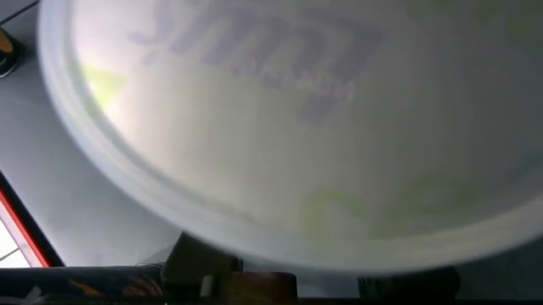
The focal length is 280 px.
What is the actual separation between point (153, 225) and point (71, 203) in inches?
3.04

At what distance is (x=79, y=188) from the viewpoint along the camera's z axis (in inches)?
9.68

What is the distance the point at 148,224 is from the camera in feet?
0.760

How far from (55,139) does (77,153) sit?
30 mm

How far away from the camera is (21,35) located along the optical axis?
32.1 cm

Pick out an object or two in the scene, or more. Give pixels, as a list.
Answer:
- blurred white lid [288, 110]

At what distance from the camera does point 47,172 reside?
9.95 inches

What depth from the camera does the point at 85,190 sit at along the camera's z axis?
0.245 m

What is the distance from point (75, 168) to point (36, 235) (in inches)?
2.45

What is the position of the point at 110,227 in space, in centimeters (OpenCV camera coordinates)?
(-13.3, 6.3, 23.1)

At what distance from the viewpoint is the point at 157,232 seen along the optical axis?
229mm

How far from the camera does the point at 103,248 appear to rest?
0.225 metres

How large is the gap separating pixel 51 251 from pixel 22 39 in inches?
9.99

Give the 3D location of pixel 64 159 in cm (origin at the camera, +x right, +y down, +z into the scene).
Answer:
(-19.1, 0.7, 25.8)

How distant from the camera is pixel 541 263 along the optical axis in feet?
0.702
